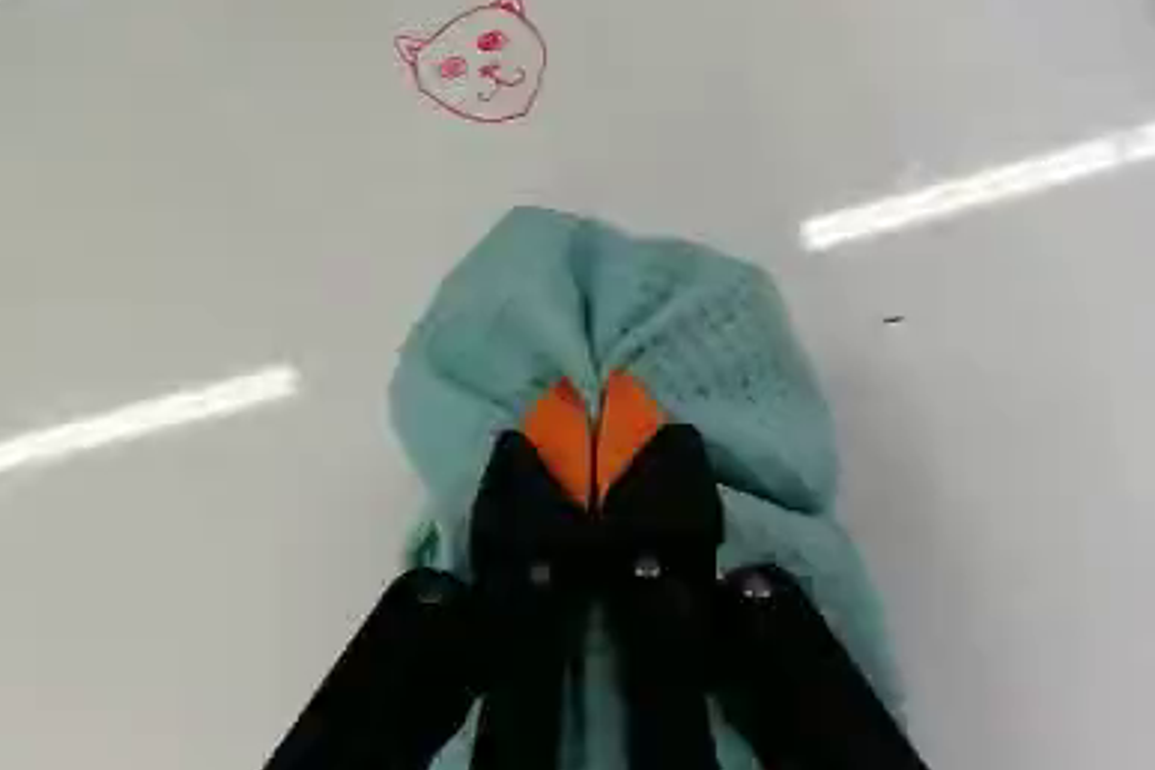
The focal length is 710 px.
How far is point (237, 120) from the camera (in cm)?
39.9
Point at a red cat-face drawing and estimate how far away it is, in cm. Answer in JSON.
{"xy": [479, 64], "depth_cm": 39.2}
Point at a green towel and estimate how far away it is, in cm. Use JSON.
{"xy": [556, 299], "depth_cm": 17.9}
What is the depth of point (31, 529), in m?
0.318
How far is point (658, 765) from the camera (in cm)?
9.5
